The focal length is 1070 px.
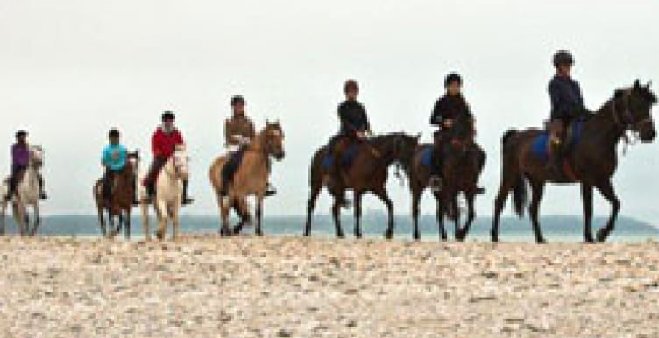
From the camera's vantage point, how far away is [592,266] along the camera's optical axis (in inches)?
514

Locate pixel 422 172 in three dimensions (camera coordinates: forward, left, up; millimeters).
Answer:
(22234, -1944, -65)

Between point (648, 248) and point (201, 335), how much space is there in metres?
7.79

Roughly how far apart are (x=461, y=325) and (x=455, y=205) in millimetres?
11593

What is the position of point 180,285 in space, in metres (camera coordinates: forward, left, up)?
(14.28, 1.92, -1.51)

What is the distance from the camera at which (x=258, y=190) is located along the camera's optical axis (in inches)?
992

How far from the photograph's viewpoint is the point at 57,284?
50.0ft

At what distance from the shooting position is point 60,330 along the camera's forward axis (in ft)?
38.5

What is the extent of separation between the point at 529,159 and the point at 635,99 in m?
2.81

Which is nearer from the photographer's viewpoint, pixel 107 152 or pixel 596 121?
pixel 596 121

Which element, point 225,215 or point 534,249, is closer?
point 534,249

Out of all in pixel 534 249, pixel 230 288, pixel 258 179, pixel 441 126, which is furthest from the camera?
pixel 258 179

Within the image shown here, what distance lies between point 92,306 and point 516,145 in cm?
988

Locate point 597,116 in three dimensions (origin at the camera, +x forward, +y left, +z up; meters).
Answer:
(18.28, -4.65, 0.91)

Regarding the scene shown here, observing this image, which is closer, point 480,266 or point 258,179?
point 480,266

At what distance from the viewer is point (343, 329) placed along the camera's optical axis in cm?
1026

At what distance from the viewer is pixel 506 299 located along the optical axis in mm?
10964

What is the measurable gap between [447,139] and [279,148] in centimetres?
497

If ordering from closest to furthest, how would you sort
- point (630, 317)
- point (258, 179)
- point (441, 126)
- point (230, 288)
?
point (630, 317) < point (230, 288) < point (441, 126) < point (258, 179)

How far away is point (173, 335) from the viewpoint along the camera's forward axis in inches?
427

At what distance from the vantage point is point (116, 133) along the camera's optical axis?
27.4 meters

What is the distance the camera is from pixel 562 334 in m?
9.29

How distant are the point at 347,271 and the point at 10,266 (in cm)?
624
